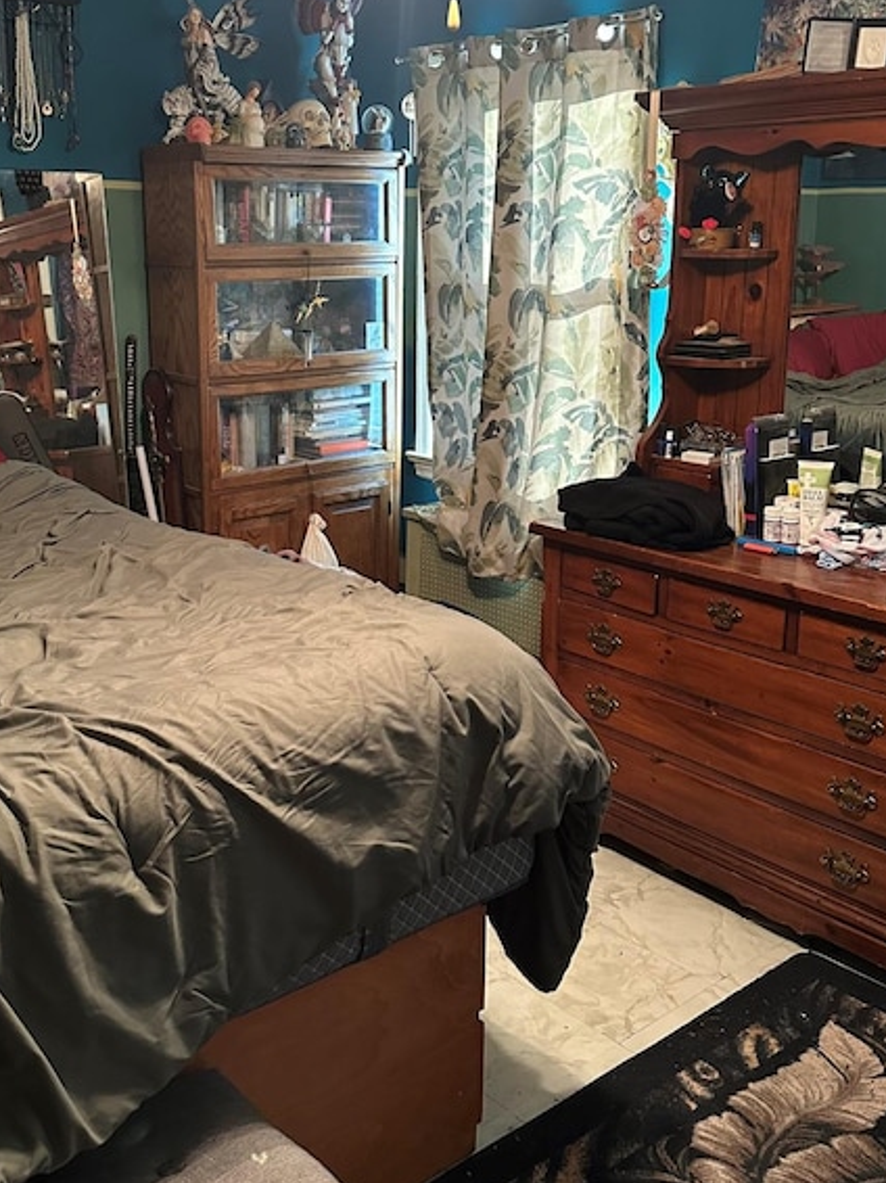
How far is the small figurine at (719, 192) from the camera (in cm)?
309.6
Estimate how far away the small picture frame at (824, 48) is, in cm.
283.8
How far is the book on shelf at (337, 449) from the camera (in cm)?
439.8
